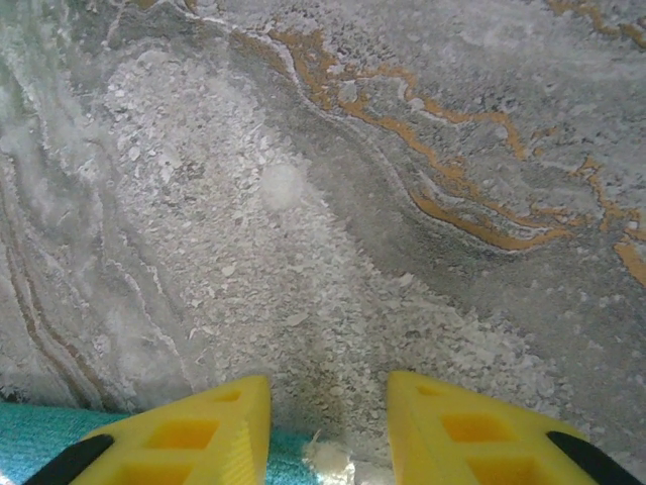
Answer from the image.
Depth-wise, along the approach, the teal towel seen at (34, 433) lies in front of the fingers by 0.7cm.
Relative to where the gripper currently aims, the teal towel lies 8.2cm left and 2.3cm down.
